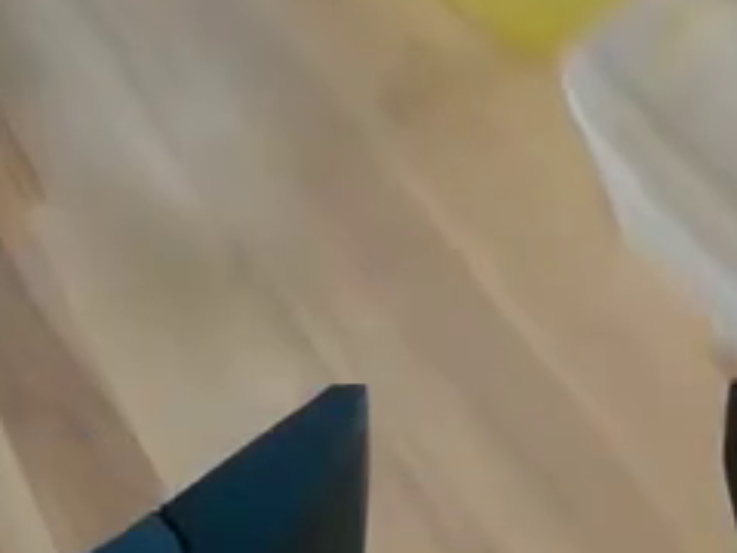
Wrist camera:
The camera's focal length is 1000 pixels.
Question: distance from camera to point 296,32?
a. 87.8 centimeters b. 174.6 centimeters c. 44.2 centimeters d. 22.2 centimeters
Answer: c

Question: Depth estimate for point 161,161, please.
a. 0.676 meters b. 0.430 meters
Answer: b

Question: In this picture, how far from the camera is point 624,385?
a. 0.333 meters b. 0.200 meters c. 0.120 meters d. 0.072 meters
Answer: a

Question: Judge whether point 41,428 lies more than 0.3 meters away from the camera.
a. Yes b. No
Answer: a

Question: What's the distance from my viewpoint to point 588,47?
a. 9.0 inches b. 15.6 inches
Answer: b

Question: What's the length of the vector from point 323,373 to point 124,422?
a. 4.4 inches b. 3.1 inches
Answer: b

